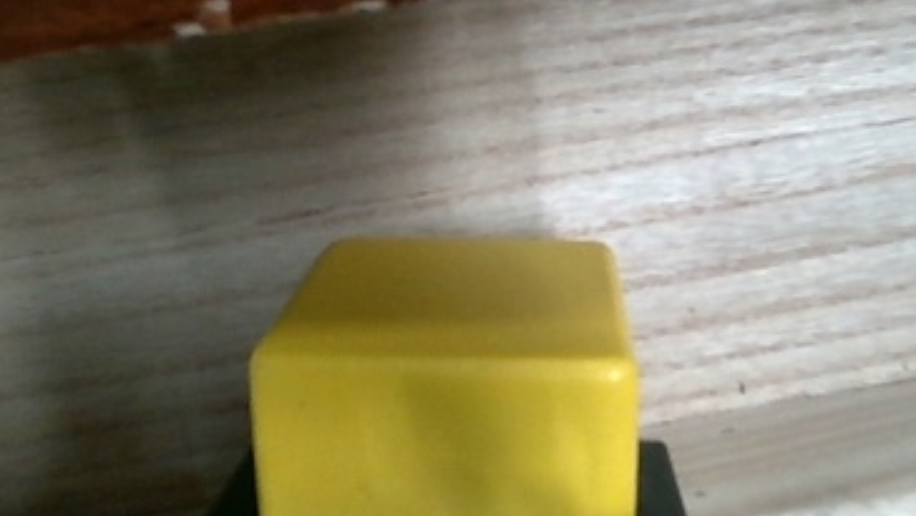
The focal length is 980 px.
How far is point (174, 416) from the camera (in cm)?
19.3
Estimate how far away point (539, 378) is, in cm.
11.9
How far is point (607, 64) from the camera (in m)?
0.187
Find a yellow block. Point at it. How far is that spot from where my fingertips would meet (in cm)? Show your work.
Where the fingertips would meet: at (465, 494), depth ≈ 16.4 cm
Yellow block: at (449, 393), depth ≈ 11.9 cm
Ahead = object depth − fingertip depth = 11.9 − 16.4 = -4.5 cm
Right of the fingertips ≈ 0.1 cm
Down from the fingertips ≈ -2.9 cm
Total distance = √(ahead² + right² + down²) = √((-4.5)² + 0.1² + (-2.9)²) = 5.4 cm
